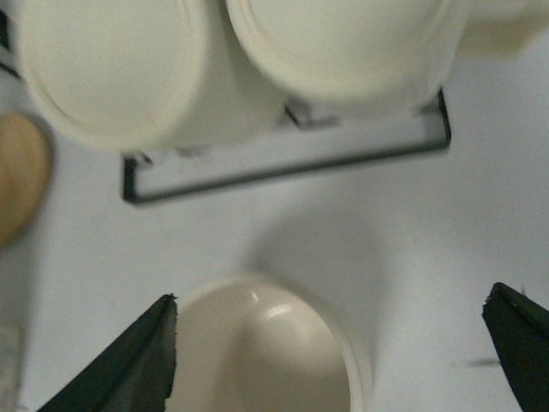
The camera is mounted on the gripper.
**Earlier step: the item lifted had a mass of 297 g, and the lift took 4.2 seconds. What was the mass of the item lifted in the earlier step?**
The item's mass was 297 g.

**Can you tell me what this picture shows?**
A blurry view from above shows cream-coloured, rounded pieces of crockery on a pale surface, with some by a black wire rack, part of a light brown wooden object at the left, and dark gripper fingers at the lower edges.

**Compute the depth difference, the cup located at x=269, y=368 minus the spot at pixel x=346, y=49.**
12.6 cm

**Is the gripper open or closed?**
It is open.

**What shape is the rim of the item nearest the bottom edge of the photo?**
Its rim is round.

